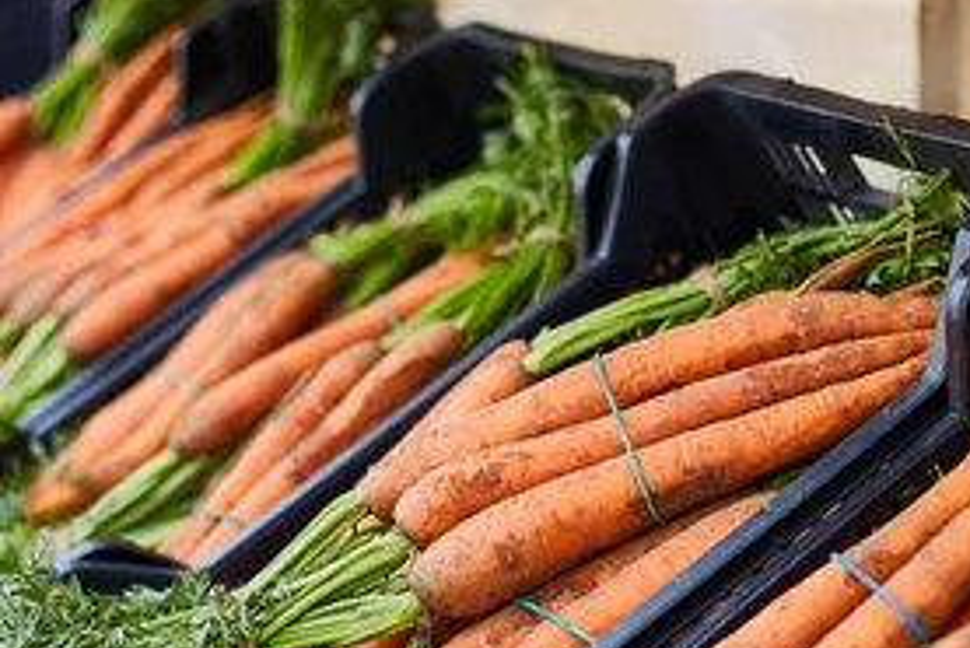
I need to know which is nearer the camera, the black plastic crate located at (621, 239) or the surface at (838, 572).
the surface at (838, 572)
How far does the bunch of carrot located at (586, 506) lie from the point of view of this shot? Give it in inches.
42.5 inches
Distance between the black plastic crate located at (621, 239) and the orange carrot located at (646, 376) please
Give it in inches.
4.2 inches
From this vantage point, how far off is the orange carrot located at (646, 376)? Give it in inches.
44.2 inches
What is the direct line distance between the surface at (513, 432) and the bunch of carrot located at (586, 506)? Give it in inches.
2.5 inches
